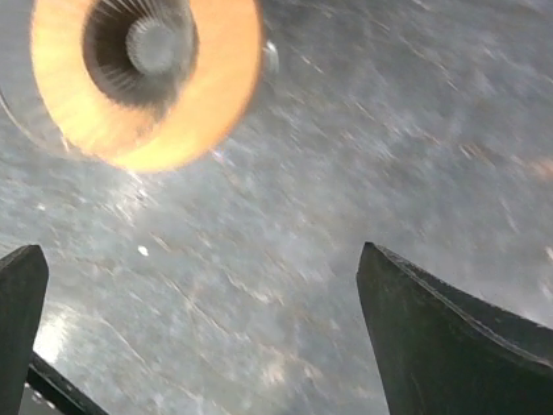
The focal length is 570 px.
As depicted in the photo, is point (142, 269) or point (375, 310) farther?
point (142, 269)

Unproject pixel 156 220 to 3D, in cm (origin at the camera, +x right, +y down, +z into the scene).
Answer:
(-9.6, 1.0, 44.1)

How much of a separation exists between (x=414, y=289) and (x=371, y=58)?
29.2 cm

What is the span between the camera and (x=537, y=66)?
36.3 cm

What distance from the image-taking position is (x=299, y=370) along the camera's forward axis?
44.0cm

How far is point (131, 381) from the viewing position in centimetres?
47.7

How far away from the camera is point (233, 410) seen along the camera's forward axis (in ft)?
1.508

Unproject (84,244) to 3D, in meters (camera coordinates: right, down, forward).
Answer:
(-0.160, 0.031, 0.460)

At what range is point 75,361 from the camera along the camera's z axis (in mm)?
486

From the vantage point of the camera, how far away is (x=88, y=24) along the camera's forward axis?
0.876 ft

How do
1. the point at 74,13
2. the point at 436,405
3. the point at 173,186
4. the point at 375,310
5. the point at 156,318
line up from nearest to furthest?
the point at 436,405 < the point at 375,310 < the point at 74,13 < the point at 173,186 < the point at 156,318

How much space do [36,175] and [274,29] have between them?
0.232m

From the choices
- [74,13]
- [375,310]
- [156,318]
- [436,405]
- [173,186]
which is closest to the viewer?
[436,405]

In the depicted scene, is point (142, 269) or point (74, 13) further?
point (142, 269)

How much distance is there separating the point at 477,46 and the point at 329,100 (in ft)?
0.316

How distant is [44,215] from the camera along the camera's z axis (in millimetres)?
463

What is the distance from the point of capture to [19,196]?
0.465 meters

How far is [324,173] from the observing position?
0.405 metres

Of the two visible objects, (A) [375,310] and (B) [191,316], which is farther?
(B) [191,316]

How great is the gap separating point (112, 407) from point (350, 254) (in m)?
0.252

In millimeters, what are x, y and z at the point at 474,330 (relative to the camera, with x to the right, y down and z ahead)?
(31, 19, 94)

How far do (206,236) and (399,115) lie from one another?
0.166 metres

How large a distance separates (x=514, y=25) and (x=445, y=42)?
4.0cm
